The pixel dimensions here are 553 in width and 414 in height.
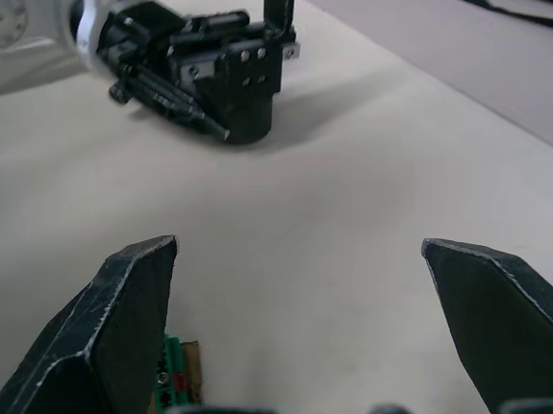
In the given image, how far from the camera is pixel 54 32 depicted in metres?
0.264

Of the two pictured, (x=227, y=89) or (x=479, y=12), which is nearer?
(x=227, y=89)

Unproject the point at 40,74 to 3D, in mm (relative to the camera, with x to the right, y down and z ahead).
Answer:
(-184, -103, 291)

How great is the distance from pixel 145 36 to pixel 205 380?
196 mm

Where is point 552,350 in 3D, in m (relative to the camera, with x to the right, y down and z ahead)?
(0.044, 0.023, 0.060)

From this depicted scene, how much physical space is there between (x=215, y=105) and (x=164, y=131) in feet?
0.167

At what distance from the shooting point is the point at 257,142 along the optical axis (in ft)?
0.823

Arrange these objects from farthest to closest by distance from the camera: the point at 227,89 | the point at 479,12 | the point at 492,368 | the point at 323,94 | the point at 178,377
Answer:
the point at 479,12, the point at 323,94, the point at 227,89, the point at 178,377, the point at 492,368

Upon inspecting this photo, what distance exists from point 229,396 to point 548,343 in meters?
0.123

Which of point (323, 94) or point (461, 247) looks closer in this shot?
point (461, 247)

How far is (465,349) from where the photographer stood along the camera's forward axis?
0.084 metres

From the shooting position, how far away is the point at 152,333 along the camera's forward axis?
0.082 metres

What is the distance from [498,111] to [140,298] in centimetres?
30.2

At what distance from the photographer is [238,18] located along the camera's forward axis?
224mm

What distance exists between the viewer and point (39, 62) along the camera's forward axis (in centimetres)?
29.9

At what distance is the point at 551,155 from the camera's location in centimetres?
25.6

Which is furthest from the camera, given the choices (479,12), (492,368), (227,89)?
(479,12)

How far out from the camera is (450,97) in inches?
11.63

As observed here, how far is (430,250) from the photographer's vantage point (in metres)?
0.099

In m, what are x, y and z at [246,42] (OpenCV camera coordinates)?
(-0.017, -0.095, 0.216)

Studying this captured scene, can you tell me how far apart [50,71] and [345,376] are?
1.002 feet
